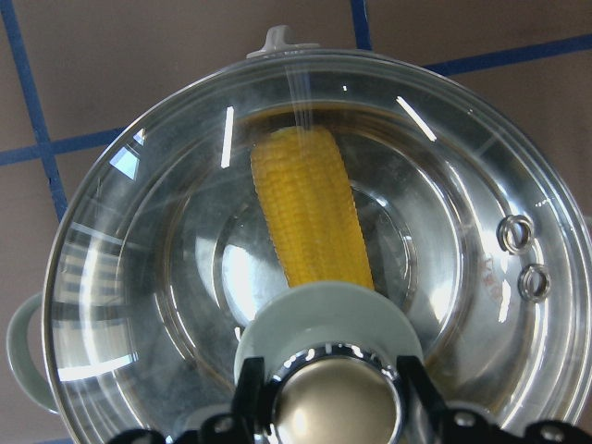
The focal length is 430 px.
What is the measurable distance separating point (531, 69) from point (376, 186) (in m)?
0.14

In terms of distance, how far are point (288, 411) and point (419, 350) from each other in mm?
55

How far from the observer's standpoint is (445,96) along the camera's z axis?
18.4 cm

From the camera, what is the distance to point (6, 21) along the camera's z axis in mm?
298

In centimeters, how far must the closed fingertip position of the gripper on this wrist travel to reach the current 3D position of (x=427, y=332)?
13.8

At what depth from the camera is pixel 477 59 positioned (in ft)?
0.98

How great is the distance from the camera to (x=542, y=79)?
30.2 centimetres

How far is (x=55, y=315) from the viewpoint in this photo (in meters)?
0.19

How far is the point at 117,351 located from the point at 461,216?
197mm

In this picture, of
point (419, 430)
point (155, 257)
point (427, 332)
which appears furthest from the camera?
point (427, 332)

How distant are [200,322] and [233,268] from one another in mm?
42

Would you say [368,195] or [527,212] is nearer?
[527,212]

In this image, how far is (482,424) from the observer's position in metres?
0.11

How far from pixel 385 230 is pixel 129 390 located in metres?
0.18

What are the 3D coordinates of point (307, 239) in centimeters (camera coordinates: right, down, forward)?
(0.3, 1.1, 23.0)

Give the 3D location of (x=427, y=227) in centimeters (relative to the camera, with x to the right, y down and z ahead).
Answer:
(8.0, 0.5, 27.2)

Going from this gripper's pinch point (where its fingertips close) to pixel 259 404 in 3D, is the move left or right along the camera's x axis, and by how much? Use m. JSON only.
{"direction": "left", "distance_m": 0.024}

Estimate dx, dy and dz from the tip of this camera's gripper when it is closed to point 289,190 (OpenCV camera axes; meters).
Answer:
(-0.017, -0.075, 0.065)

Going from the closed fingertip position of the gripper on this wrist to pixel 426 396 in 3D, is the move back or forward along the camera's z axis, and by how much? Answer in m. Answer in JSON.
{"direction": "back", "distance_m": 0.035}

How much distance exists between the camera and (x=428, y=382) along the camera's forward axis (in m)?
0.13

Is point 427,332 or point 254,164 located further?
point 427,332

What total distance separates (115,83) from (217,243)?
140mm

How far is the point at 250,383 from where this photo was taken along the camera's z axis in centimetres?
13.4

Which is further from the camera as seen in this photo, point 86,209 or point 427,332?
point 427,332

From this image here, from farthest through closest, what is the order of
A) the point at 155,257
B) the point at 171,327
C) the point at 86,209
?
the point at 171,327, the point at 155,257, the point at 86,209

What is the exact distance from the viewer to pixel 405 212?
278 mm

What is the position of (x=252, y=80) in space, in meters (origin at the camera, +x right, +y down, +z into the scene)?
(-0.021, -0.060, 0.184)
